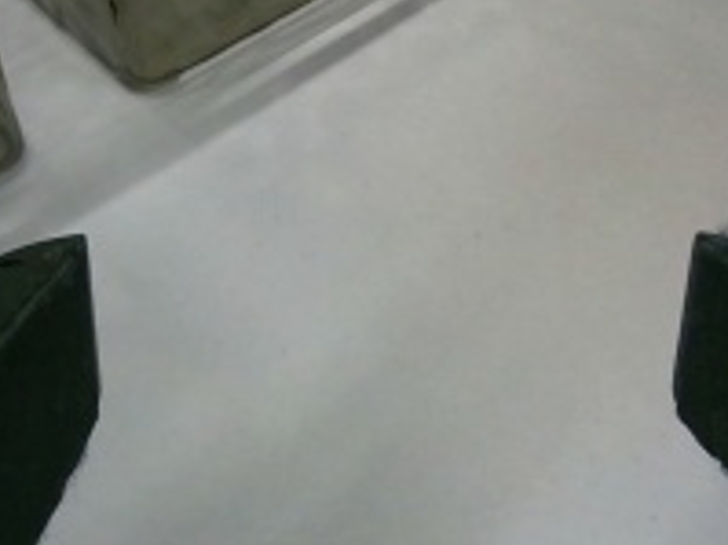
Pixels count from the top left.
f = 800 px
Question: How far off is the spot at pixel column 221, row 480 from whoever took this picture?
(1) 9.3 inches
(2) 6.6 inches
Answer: (2) 6.6 inches

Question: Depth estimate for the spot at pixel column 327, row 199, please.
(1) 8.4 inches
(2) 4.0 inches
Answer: (1) 8.4 inches

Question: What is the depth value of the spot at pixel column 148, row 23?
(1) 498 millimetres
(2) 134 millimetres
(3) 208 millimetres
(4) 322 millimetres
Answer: (3) 208 millimetres

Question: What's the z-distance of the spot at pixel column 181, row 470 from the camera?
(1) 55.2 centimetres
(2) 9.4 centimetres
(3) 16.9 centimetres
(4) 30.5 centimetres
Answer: (3) 16.9 centimetres

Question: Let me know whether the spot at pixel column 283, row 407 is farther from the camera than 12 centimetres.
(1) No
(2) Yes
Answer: (2) Yes

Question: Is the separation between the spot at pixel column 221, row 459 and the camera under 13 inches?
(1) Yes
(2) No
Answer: (1) Yes

